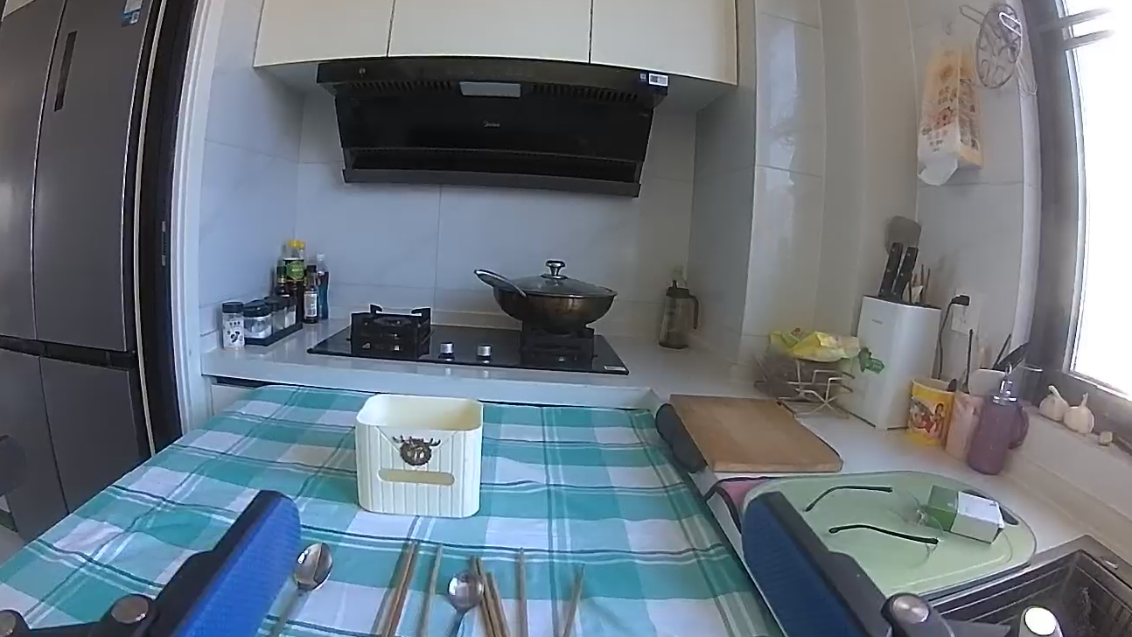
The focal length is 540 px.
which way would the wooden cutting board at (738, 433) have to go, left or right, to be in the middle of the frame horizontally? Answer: Left.
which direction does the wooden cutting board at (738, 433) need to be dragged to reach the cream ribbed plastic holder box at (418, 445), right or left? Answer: Left.
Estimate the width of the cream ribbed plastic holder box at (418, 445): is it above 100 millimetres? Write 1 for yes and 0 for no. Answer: 1
